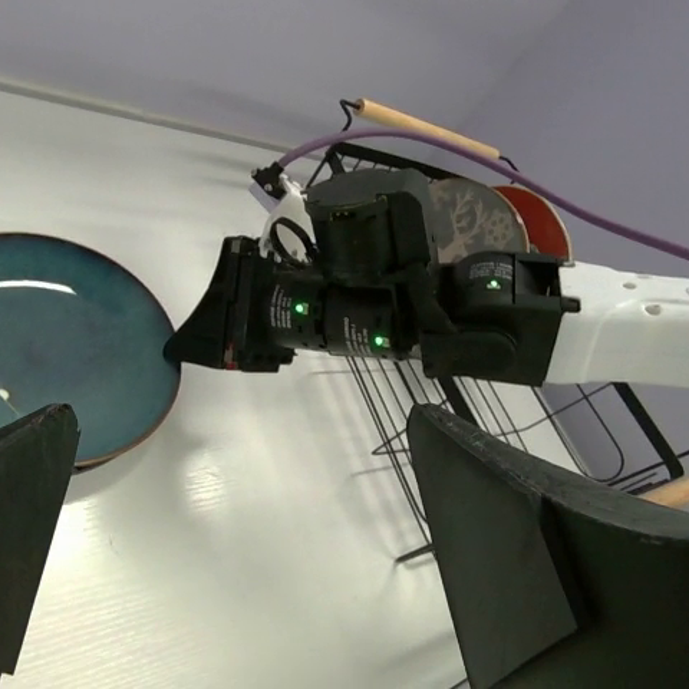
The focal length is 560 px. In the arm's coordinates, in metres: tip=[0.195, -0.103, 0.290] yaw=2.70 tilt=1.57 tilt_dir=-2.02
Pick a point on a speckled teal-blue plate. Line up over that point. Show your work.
Speckled teal-blue plate: pixel (7, 326)
Where the gripper would land: (34, 631)
Error right in the image ≈ -0.073 m
Error up in the image ≈ 0.208 m
Image right, in the arm's axes = (cos(yaw), sin(yaw)) = (cos(2.70), sin(2.70)) = (-0.904, 0.427)
Image up, in the arm's axes = (-sin(yaw), cos(yaw)) = (-0.427, -0.904)
Move = error right × image right + error up × image up = -0.073 × (-0.904, 0.427) + 0.208 × (-0.427, -0.904) = (-0.023, -0.219) m
Goal = tip + move = (0.195, -0.103) + (-0.023, -0.219) = (0.172, -0.322) m
Length of the move = √((-0.023)² + (-0.219)²) = 0.220 m
Lined up already (within 0.02 m)? 0.220 ≥ 0.02, so no
